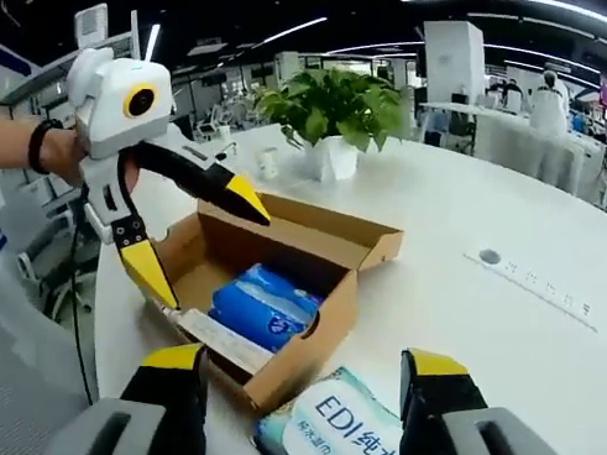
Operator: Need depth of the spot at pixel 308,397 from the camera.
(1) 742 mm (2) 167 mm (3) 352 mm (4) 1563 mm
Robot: (2)
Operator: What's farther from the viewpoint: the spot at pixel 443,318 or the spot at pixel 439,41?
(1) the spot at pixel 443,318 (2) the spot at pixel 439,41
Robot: (2)
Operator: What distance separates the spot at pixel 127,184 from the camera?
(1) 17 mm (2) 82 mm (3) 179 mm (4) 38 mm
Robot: (3)
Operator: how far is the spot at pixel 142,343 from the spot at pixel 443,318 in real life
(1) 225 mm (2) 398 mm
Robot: (2)
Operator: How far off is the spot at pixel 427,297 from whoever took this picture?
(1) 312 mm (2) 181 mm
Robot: (1)
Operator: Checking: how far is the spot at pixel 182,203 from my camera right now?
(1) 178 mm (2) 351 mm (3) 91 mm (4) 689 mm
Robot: (4)
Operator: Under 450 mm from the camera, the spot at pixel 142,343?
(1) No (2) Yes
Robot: (2)
